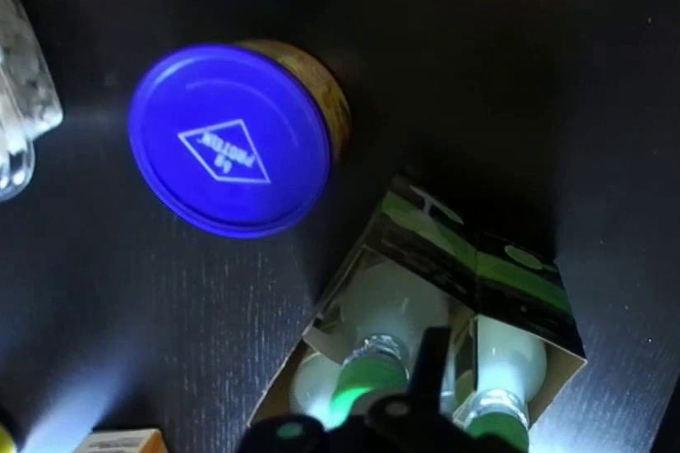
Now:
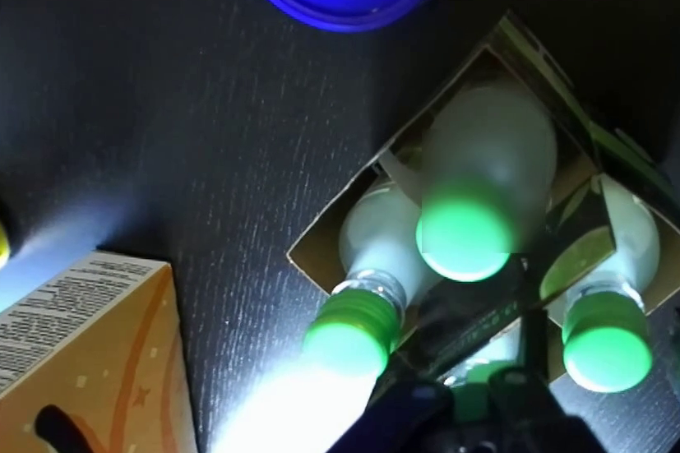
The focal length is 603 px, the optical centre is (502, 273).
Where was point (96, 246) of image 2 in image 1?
[92, 428]
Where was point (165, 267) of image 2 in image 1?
[155, 434]
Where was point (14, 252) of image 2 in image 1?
[20, 449]
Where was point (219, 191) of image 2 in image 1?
[190, 360]
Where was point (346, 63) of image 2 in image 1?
[274, 238]
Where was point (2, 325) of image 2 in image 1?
out of view
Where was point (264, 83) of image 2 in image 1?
[210, 267]
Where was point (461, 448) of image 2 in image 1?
on the gripper
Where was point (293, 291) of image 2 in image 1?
hidden
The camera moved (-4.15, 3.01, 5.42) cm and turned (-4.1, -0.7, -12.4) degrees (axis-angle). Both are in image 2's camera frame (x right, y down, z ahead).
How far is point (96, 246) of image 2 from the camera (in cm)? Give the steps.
Same point in image 1: (92, 428)
Lens distortion: small
With the camera's turn undone = (92, 428) rotated by (4.1, 0.7, 12.4) degrees = (88, 293)
Shift in y = 293 − 246 = 47 px
Pixels from centre = 293 − 273 = 20 px
Depth = (focal length × move down − pixels from centre × move ahead) / shift = (603 × 3.01 − 20 × 5.42) / 47 = (1815.03 − 108.4) / 47 = 1706.63 / 47 = 36.3 cm
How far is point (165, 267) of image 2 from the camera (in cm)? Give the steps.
Same point in image 1: (155, 434)
Lens distortion: small
With the camera's turn undone = (155, 434) rotated by (4.1, 0.7, 12.4) degrees = (147, 312)
Shift in y = 312 − 267 = 45 px
Pixels from centre = 312 − 273 = 39 px
Depth = (focal length × move down − pixels from centre × move ahead) / shift = (603 × 3.01 − 39 × 5.42) / 45 = (1815.03 − 211.38) / 45 = 1603.65 / 45 = 35.6 cm
